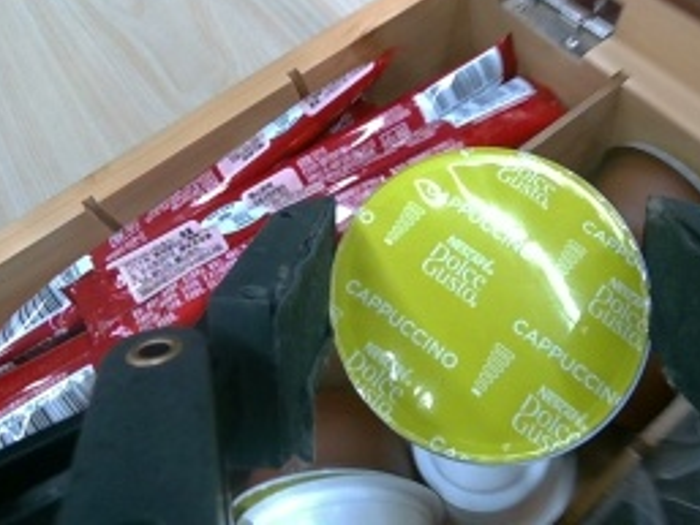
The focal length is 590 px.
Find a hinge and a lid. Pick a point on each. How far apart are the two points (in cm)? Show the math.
Hinge: at (567, 12), depth ≈ 18.4 cm
Lid: at (488, 284), depth ≈ 8.4 cm
Gap in the image plane ≈ 7.8 cm
Depth gap = 18.4 - 8.4 = 10.0 cm
Distance = √(gap in the image plane² + depth gap²) = √(7.8² + 10.0²) = 12.7 cm
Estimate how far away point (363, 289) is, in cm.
8.7
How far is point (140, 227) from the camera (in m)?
0.167
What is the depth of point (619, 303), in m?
0.084
